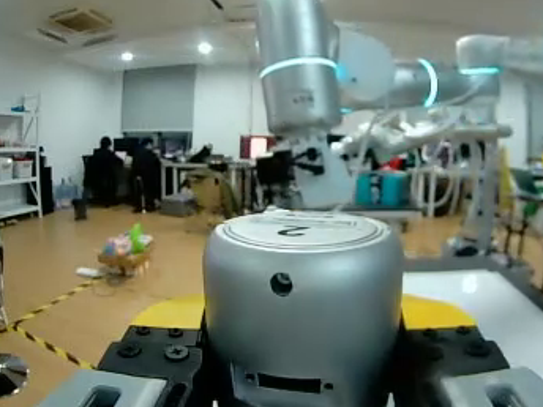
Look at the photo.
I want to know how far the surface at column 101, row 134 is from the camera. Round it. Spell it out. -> Five hundred twenty-eight centimetres.
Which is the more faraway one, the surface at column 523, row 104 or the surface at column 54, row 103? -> The surface at column 54, row 103.
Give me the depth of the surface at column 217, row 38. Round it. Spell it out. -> Four hundred fourteen centimetres.
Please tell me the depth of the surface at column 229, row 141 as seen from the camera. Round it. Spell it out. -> Five hundred eighteen centimetres.
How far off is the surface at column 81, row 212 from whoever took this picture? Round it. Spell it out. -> Four hundred twenty-two centimetres.
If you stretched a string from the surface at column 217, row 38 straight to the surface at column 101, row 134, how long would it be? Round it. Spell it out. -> Two hundred seventy-four centimetres.
